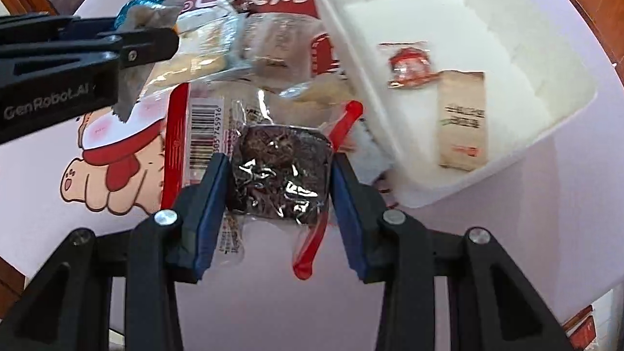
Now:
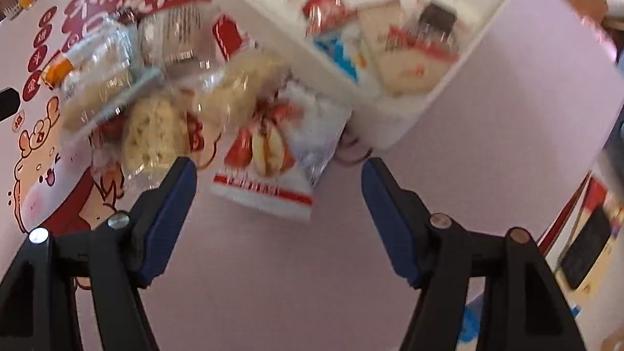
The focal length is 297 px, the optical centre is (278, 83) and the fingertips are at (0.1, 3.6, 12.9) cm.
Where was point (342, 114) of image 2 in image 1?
[383, 163]
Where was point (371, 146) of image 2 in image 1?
[398, 201]
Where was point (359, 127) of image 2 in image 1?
[394, 180]
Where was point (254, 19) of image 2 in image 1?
[345, 52]
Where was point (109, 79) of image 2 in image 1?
[205, 57]
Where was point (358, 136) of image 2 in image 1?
[391, 187]
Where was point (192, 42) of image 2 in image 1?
[287, 51]
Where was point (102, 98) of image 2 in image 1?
[192, 70]
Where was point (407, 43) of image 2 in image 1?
[472, 121]
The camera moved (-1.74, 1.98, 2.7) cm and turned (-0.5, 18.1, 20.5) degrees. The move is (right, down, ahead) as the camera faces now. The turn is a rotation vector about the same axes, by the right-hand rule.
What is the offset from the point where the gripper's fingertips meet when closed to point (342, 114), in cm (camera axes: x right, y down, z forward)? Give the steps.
Same point in image 1: (383, 163)
Lens distortion: too large to triangulate
Estimated depth ~ 21.3 cm
Right of the camera = (x - centre x) * depth / focal length = (342 - 278) * 21.3 / 297 = 4.6 cm
Down from the camera = (y - centre y) * depth / focal length = (114 - 83) * 21.3 / 297 = 2.2 cm
Offset = (right, down, depth) - fingertips = (4.6, 2.2, 21.3) - (0.1, 3.6, 12.9) = (4.5, -1.4, 8.4) cm
If I closed now, would that point be between the fingertips? no
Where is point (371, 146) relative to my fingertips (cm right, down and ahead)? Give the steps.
Same point in image 1: (398, 201)
Lens distortion: too large to triangulate
Estimated depth ~ 23.3 cm
Right of the camera ~ 7.7 cm
Down from the camera ~ 5.2 cm
Offset = (right, down, depth) - fingertips = (7.7, 5.2, 23.3) - (0.1, 3.6, 12.9) = (7.6, 1.6, 10.4) cm
If I closed now, would that point be between the fingertips? no
